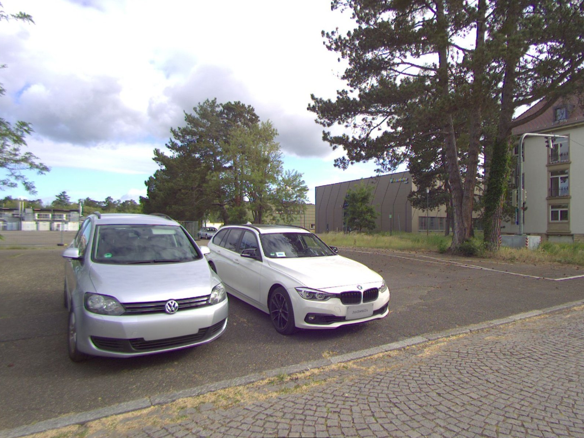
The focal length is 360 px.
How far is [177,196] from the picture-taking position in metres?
49.9

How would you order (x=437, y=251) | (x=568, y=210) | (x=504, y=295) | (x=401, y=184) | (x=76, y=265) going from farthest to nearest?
(x=401, y=184), (x=568, y=210), (x=437, y=251), (x=504, y=295), (x=76, y=265)

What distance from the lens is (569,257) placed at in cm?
1333

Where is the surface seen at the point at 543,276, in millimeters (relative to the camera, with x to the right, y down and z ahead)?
(7274, 1603, 10182)

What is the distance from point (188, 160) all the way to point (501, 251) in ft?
134

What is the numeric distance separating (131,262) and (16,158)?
1118cm

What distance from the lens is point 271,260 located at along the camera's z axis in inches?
217

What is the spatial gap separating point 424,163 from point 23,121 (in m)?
38.8

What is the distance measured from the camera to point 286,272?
5.05 m

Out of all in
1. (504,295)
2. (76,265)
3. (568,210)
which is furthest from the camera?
(568,210)

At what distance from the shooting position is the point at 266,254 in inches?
224

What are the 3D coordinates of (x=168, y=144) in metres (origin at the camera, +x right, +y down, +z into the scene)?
(-16.76, -9.81, 49.61)

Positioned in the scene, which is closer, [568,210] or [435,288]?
[435,288]

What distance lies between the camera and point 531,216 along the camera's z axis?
40037 millimetres

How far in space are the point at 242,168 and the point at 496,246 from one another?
33.5m

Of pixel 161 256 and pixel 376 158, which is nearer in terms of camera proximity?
pixel 161 256

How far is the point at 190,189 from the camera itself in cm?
4461

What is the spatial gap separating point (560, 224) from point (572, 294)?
37081 millimetres

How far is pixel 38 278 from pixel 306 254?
628cm

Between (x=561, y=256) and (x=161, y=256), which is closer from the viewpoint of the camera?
(x=161, y=256)

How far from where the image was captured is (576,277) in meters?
10.0

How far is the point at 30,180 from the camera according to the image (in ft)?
44.4

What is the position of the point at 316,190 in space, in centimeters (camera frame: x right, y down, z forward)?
(539, -602, 7822)
